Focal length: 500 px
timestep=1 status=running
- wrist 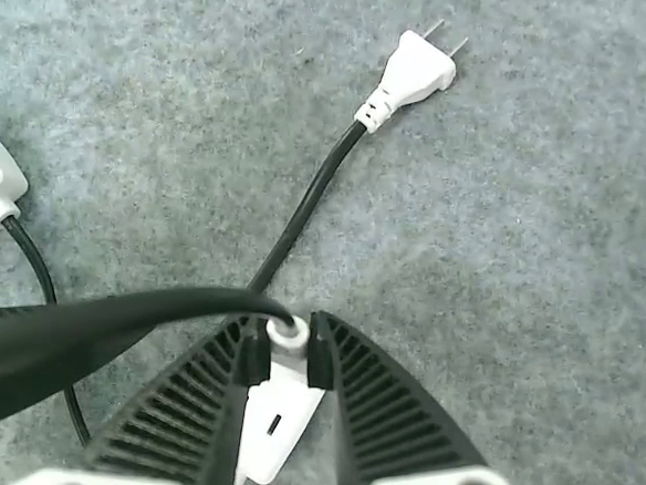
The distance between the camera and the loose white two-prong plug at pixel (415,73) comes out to 18.1 cm.
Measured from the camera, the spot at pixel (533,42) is 18.8 cm away.
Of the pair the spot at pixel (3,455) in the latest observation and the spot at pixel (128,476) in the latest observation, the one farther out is the spot at pixel (3,455) in the latest observation.
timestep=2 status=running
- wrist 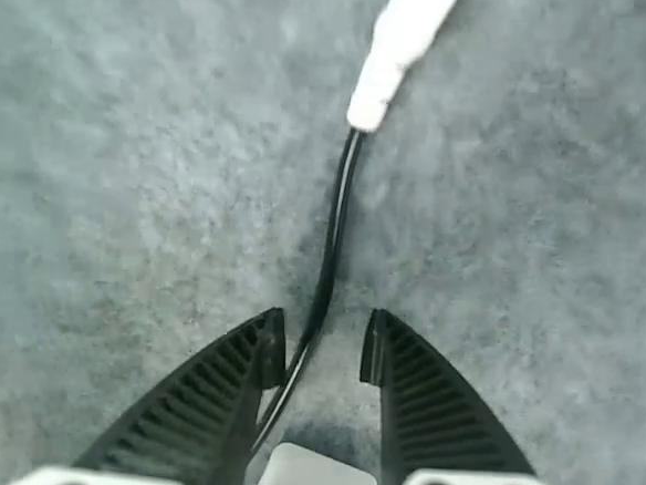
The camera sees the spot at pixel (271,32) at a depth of 10.9 cm.
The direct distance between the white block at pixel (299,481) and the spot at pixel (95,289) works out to 7.2 cm.
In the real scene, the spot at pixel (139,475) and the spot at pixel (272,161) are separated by 7.0 cm, point to point.
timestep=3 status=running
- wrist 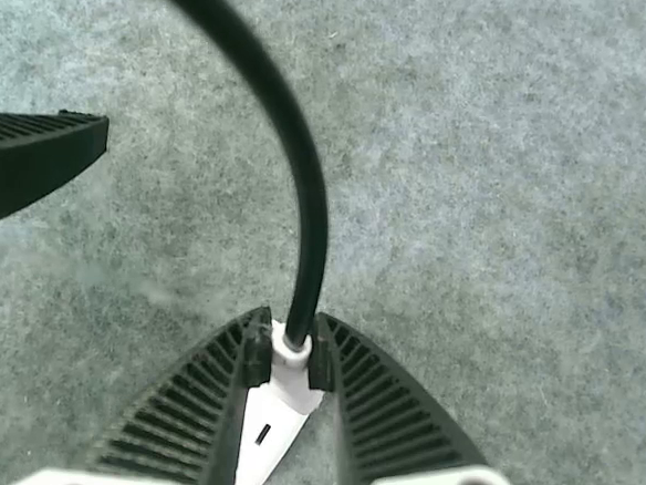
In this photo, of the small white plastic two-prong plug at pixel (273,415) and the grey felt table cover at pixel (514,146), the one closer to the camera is the small white plastic two-prong plug.
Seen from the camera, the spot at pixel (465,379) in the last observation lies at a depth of 18.0 cm.
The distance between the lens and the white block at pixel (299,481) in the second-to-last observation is 12.7 cm.
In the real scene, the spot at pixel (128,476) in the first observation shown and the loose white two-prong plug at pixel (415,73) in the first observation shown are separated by 15.6 cm, point to point.
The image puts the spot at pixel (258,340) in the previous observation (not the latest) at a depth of 11.6 cm.
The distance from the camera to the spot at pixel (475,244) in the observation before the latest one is 12.1 cm.
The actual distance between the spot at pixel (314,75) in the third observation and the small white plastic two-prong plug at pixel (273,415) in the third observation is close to 13.2 cm.
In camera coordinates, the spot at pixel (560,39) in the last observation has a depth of 20.6 cm.
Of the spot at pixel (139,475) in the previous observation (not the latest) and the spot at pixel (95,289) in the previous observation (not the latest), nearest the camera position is the spot at pixel (139,475) in the previous observation (not the latest).
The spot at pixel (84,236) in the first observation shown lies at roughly 20.1 cm from the camera.
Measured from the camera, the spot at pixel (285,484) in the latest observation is 17.4 cm away.
